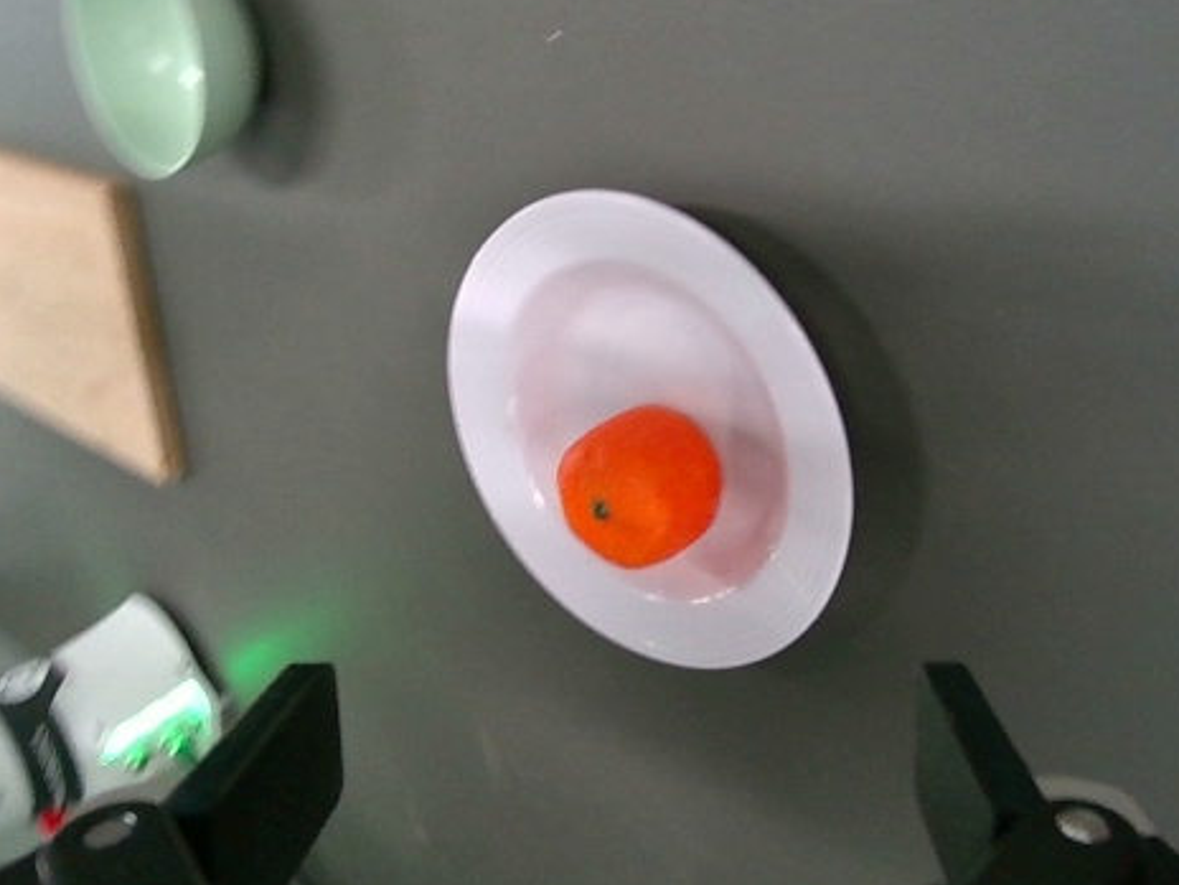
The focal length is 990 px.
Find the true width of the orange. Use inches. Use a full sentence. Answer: The orange is roughly 2.7 in across.
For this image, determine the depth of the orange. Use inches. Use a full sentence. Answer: The orange is at a depth of 15.8 in.
